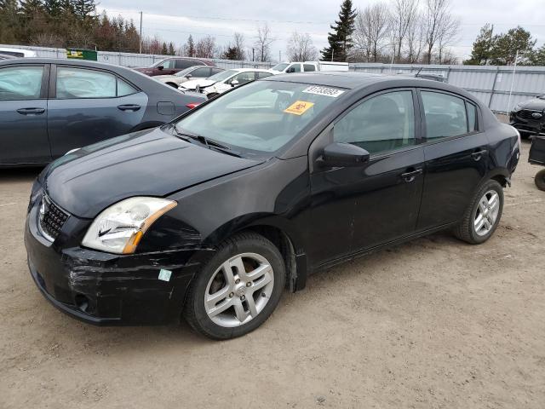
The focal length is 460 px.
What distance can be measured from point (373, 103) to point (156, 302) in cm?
210

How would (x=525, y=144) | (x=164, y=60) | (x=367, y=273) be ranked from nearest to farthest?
(x=367, y=273)
(x=525, y=144)
(x=164, y=60)

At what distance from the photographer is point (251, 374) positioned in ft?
8.18

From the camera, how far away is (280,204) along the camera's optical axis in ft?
9.17

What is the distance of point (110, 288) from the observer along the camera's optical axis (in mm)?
2344

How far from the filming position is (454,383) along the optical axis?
8.27 ft

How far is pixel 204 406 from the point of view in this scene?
2.26m

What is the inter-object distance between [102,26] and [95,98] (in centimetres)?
5928

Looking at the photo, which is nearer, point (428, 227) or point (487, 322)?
point (487, 322)

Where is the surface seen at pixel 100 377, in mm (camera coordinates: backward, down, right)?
(-2408, 908, -903)

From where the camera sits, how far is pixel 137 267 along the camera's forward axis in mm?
2355

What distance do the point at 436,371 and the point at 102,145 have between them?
2749 mm

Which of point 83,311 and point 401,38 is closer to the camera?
point 83,311

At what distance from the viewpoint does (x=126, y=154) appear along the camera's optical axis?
3051mm

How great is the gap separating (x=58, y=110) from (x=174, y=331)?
152 inches

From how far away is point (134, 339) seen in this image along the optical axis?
9.01 feet

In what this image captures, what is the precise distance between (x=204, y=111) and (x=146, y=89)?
2.47 metres

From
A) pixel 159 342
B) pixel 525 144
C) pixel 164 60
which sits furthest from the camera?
pixel 164 60

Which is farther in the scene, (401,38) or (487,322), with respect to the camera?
(401,38)

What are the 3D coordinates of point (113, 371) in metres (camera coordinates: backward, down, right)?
(-2.46, 0.90, -0.85)

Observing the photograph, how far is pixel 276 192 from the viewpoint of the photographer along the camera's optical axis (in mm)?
2785

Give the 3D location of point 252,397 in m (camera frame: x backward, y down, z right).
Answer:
(-2.33, 0.98, -0.10)

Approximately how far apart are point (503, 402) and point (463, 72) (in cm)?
2309
